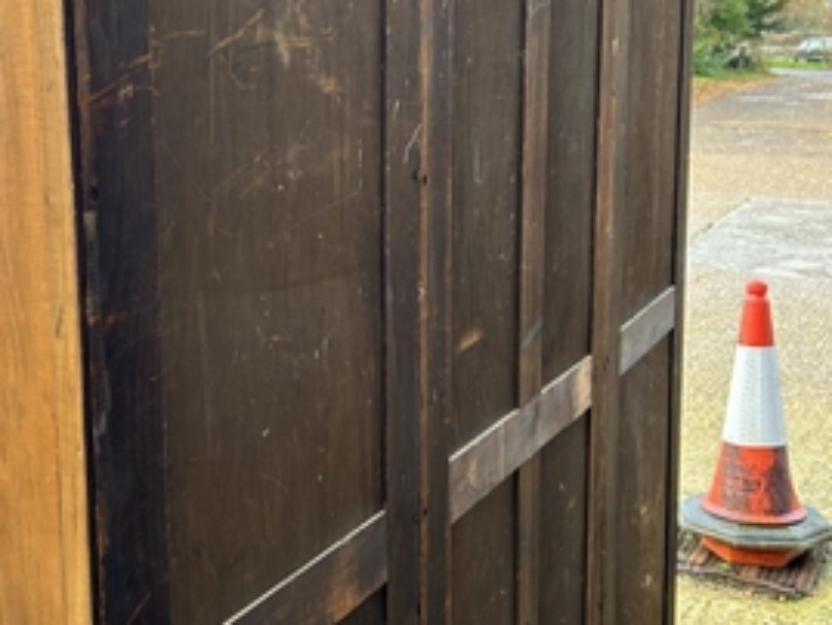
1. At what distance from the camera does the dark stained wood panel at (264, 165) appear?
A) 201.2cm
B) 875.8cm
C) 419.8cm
A
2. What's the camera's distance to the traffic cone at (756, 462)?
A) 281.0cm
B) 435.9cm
B
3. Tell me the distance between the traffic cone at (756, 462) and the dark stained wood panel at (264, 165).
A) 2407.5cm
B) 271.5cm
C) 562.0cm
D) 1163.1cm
B
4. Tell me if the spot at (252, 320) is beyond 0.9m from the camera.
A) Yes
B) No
A
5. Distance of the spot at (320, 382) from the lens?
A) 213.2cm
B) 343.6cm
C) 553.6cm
A
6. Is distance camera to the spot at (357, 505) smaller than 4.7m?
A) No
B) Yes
B
